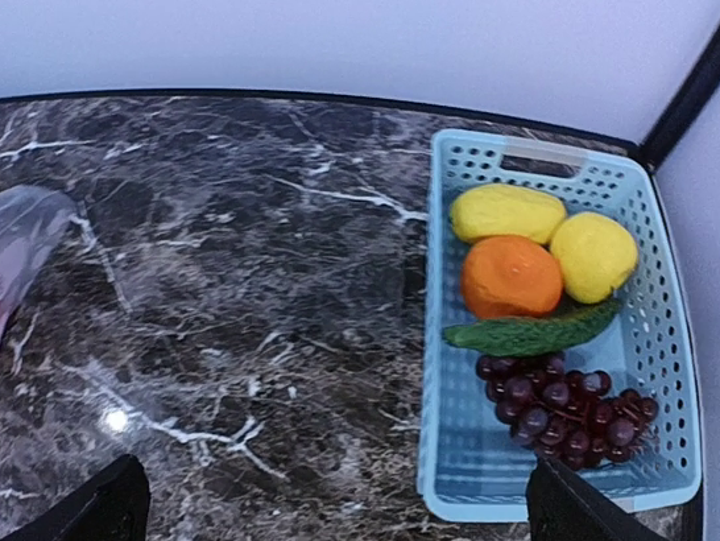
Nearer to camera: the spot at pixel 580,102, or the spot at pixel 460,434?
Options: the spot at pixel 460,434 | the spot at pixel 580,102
the spot at pixel 460,434
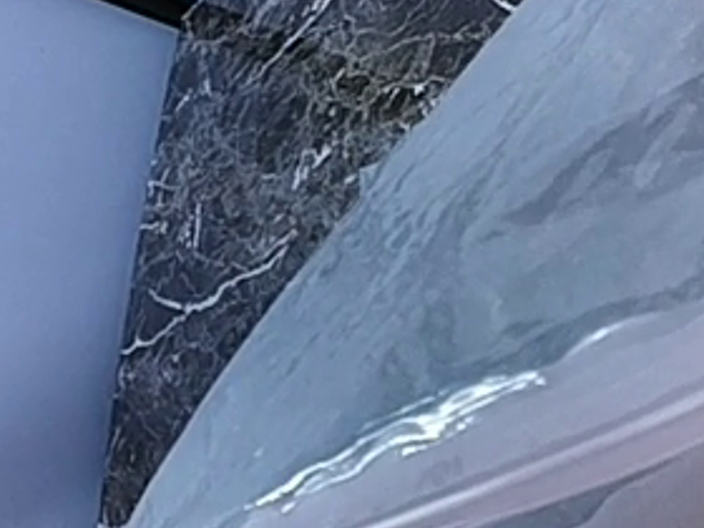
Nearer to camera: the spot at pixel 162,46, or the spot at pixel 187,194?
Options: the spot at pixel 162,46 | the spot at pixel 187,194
the spot at pixel 187,194
